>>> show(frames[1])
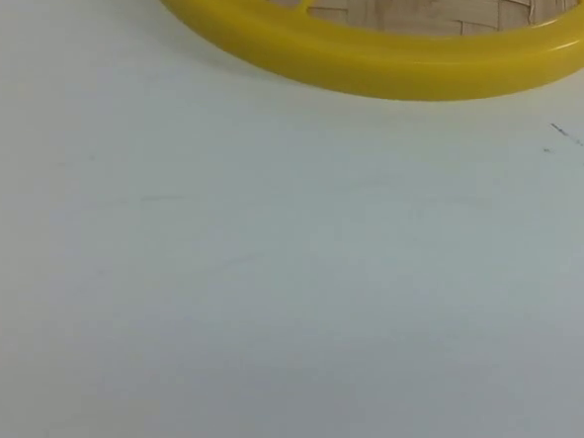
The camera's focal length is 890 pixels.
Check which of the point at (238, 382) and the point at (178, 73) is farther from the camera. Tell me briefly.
The point at (178, 73) sits farther back.
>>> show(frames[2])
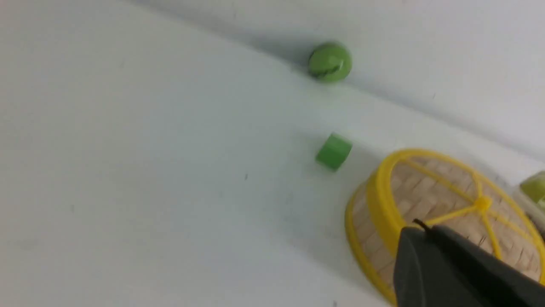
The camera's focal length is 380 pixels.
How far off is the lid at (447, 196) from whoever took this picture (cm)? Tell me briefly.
I'd say 46.1 centimetres.
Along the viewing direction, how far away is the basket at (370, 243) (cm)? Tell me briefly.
Approximately 45.8 centimetres.
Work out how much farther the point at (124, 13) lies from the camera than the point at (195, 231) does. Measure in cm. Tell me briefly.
It's 27.0 centimetres farther away.
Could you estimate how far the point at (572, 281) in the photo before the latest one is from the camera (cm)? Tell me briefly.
The point at (572, 281) in the photo before the latest one sits about 28.4 centimetres away.
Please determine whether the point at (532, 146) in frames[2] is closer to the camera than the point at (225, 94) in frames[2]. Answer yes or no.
No
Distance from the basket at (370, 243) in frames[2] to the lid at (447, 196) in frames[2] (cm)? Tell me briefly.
About 10.7 centimetres, straight-line.
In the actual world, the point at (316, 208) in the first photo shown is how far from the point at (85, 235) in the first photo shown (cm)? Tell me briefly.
I'd say 7.4 centimetres.
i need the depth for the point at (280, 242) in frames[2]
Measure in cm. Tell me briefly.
45.5 centimetres or so.
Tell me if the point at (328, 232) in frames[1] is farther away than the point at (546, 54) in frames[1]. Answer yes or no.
No
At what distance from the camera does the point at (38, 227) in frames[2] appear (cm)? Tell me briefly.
Roughly 35.9 centimetres from the viewpoint.
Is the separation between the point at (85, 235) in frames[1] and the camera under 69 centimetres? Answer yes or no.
Yes
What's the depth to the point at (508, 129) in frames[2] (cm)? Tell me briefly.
Roughly 77.4 centimetres from the viewpoint.
